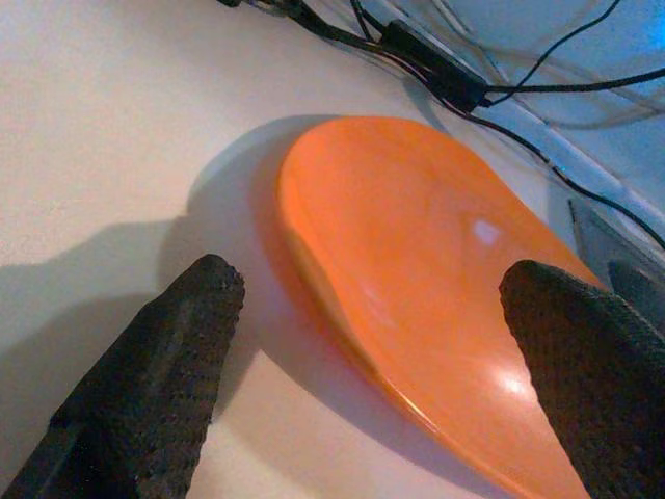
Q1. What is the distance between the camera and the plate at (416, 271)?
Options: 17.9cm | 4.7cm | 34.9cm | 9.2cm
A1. 17.9cm

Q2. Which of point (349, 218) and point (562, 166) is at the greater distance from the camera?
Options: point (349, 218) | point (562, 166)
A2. point (562, 166)

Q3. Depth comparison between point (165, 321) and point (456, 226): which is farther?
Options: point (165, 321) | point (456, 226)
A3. point (456, 226)

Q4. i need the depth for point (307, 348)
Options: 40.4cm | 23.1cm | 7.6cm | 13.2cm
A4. 13.2cm

